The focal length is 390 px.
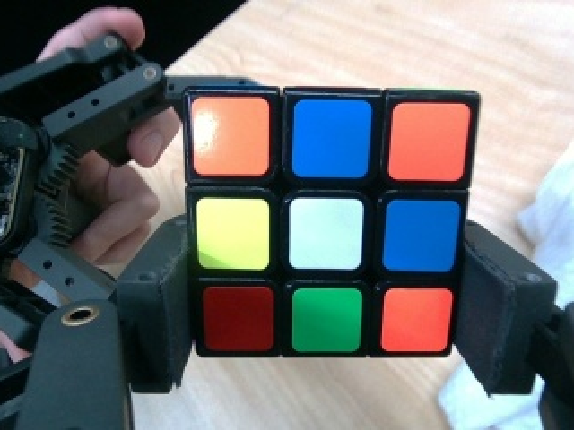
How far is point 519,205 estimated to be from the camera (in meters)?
0.199

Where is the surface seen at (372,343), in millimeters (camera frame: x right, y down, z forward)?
(19, 29, 88)

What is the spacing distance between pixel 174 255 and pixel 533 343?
0.068 m

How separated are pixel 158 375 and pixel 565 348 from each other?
0.225 feet

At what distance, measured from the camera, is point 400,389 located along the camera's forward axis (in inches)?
6.85

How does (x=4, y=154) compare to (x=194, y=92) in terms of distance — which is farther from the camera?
(x=4, y=154)

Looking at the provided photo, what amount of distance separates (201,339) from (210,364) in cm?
14.2

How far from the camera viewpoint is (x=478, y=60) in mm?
261

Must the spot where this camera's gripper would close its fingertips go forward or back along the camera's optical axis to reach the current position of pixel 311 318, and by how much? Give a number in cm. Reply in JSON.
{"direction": "back", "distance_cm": 2.6}

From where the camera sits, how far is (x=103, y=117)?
5.82 inches

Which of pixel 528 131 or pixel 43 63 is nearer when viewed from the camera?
pixel 43 63

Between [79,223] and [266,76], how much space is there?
219 mm

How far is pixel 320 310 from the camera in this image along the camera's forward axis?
86mm

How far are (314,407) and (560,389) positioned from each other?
138 millimetres

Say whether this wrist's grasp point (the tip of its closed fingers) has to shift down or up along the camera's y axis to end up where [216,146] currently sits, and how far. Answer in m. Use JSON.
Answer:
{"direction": "up", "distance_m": 0.020}

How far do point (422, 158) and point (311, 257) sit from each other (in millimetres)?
30

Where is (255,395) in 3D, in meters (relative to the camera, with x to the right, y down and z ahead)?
(-0.016, 0.091, 0.197)

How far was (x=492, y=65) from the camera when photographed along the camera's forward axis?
0.832ft

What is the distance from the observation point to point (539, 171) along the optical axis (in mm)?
204

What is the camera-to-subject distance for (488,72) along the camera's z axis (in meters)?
0.251

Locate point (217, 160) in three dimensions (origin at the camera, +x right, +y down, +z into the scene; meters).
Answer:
(-0.014, -0.011, 0.079)

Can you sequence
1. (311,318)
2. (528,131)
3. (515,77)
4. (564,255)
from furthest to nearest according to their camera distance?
(515,77) > (528,131) > (564,255) > (311,318)

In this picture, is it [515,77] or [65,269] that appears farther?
[515,77]

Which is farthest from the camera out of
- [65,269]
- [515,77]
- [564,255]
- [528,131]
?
[515,77]

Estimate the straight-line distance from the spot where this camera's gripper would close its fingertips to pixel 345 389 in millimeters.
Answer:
105

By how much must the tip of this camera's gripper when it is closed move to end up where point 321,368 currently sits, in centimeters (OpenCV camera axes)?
(0.9, 6.9, 8.0)

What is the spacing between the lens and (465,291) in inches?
3.28
